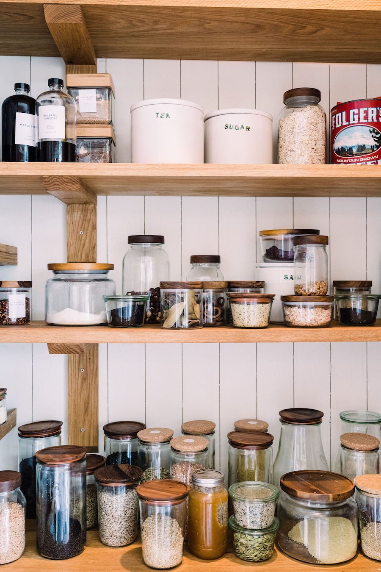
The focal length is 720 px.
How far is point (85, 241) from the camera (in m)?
1.845
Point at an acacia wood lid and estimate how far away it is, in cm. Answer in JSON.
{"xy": [317, 485], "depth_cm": 160.3}
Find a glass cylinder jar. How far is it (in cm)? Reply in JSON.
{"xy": [61, 501], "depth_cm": 159.0}
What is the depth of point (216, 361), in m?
1.895
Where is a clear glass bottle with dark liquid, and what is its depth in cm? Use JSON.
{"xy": [56, 124], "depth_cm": 162.6}
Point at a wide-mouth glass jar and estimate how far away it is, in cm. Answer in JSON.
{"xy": [27, 456], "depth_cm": 176.3}
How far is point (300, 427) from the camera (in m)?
1.765
